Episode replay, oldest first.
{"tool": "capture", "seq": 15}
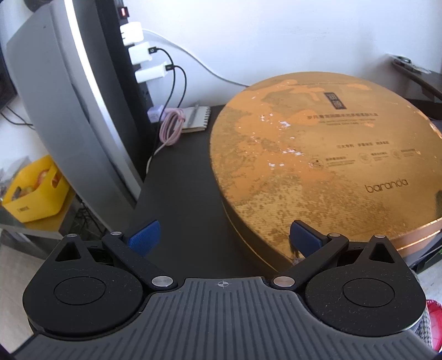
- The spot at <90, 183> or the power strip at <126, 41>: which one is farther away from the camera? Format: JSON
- {"estimate": "spot at <90, 183>"}
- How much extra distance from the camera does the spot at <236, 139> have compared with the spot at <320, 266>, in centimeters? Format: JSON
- {"estimate_cm": 16.9}
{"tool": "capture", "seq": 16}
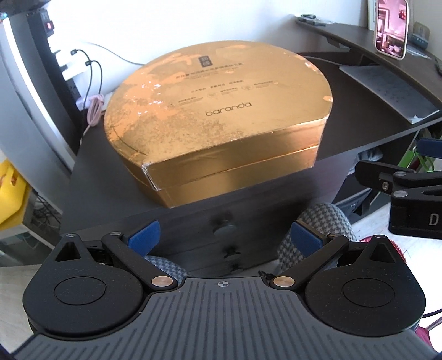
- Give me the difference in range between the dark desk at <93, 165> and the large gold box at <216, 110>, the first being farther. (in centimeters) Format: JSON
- {"estimate_cm": 11.1}
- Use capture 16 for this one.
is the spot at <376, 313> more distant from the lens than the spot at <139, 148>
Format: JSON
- {"estimate": false}
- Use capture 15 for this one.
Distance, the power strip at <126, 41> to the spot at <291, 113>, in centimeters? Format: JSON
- {"estimate_cm": 34.7}
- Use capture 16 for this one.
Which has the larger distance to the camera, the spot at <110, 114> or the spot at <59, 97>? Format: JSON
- {"estimate": "spot at <59, 97>"}
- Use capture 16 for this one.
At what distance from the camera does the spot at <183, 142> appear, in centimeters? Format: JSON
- {"estimate_cm": 22.3}
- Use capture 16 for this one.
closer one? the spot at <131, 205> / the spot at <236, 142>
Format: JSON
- {"estimate": "spot at <236, 142>"}
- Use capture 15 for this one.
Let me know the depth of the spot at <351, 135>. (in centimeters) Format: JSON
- {"estimate_cm": 21.5}
